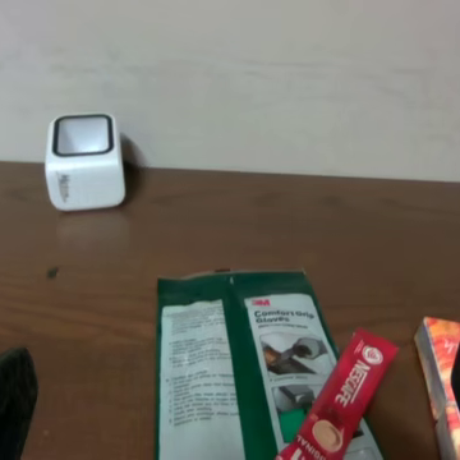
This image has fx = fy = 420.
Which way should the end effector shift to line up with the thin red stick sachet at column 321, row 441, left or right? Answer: right
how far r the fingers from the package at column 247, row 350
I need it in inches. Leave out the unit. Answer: 8.5
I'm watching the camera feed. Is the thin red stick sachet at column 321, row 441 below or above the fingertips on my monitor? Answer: below
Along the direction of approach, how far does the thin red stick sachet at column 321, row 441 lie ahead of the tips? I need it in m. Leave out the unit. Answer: 0.092
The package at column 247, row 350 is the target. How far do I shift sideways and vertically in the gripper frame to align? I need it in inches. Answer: right 0.3 / down 5.3
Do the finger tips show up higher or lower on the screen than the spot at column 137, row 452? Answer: higher
